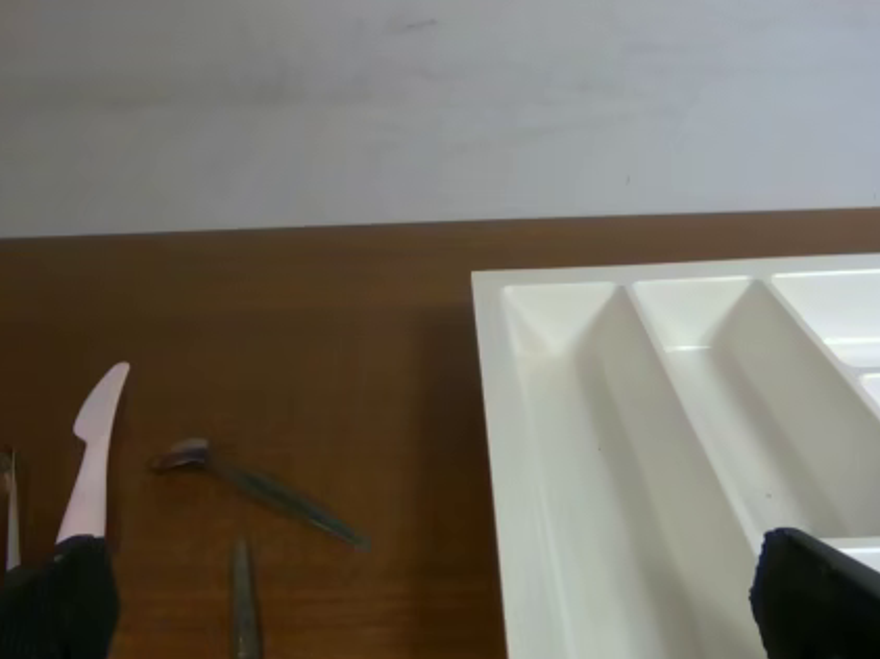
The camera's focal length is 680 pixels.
| the knife @ column 84, row 518 left/right from fingers | 173 millimetres left |
| gripper tip distance to the shiny metal utensil @ column 190, row 453 | 300 millimetres |
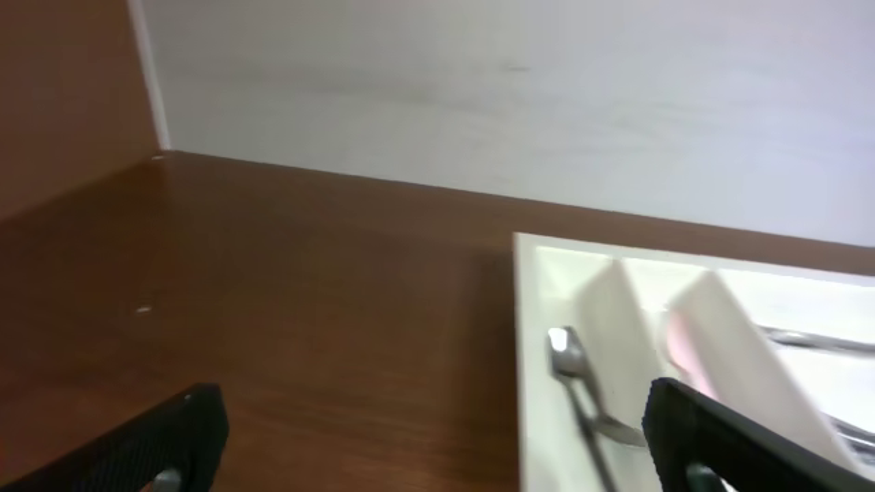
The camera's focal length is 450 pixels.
| the shiny metal utensil @ column 569, row 361 left/right from fingers | 98 millimetres right |
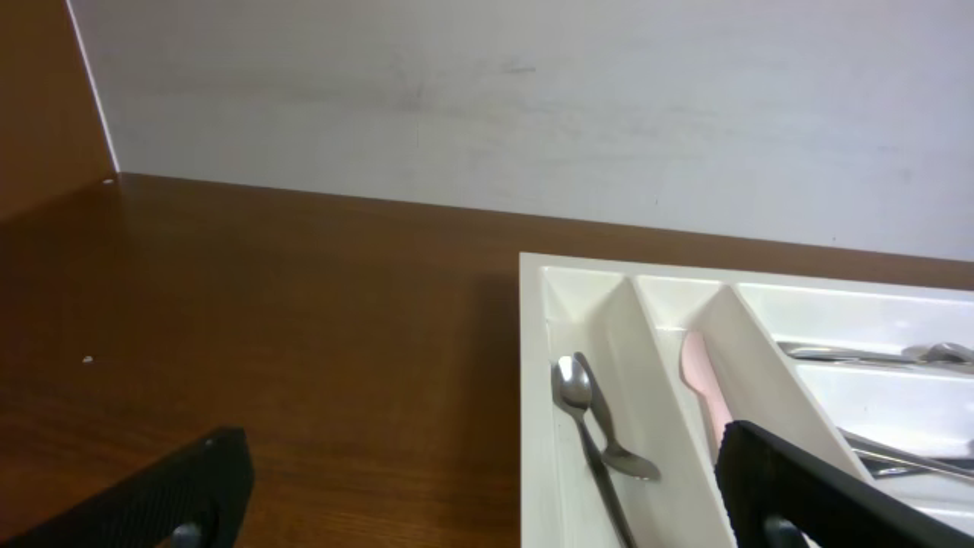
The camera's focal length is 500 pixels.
| the pale plastic handle left/right from fingers | 159 millimetres right |
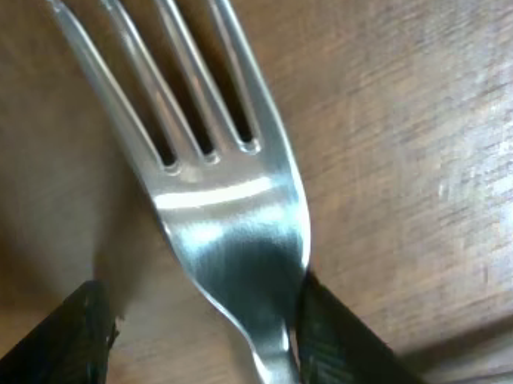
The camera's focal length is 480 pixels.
| the shiny metal utensil @ column 228, row 197 left/right from fingers | 5 millimetres right |
